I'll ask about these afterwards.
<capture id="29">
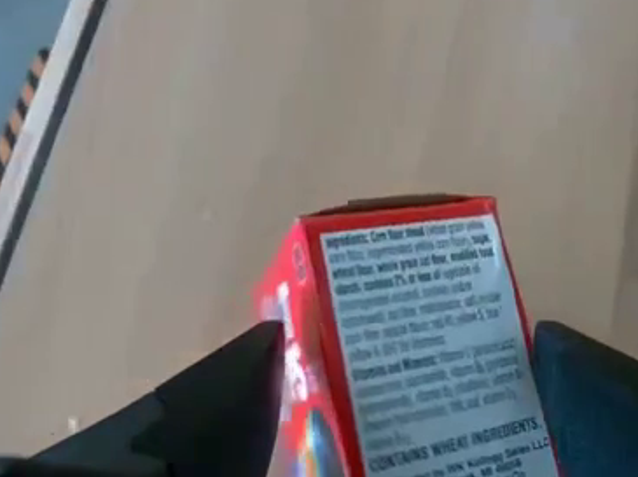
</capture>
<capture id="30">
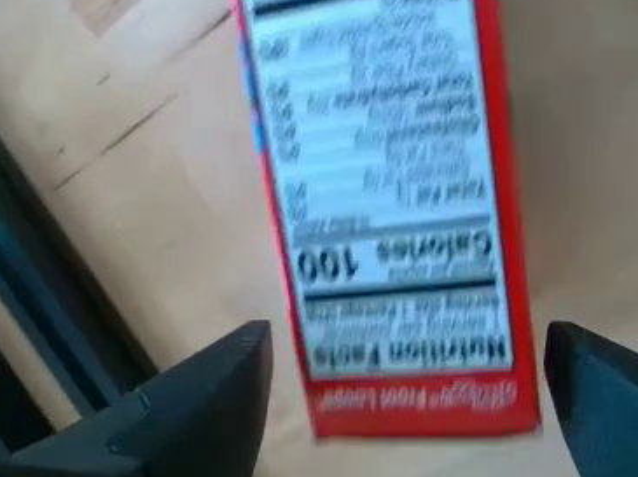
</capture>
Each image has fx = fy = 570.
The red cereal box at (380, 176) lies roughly 3.4 cm from the fingertips.
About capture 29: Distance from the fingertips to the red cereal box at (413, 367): 1.1 cm.
